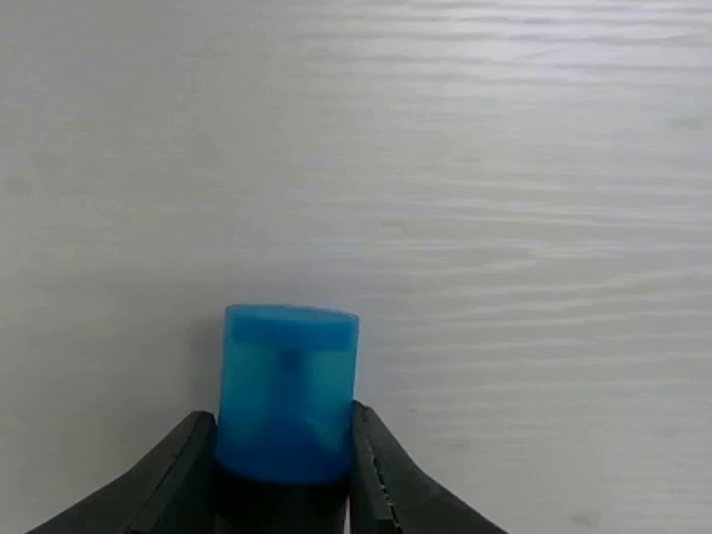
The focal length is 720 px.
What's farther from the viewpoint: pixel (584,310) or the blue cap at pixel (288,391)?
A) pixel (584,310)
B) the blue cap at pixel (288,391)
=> A)
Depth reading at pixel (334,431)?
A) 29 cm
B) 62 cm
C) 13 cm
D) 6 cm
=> C)
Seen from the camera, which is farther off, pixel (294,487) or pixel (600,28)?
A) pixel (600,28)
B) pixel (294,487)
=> A)
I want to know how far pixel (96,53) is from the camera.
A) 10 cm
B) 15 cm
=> B)
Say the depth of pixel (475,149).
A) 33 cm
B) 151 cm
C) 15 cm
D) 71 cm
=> C)
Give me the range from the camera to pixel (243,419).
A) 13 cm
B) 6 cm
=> A)
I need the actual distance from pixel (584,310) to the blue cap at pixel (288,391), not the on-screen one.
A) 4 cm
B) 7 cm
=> B)
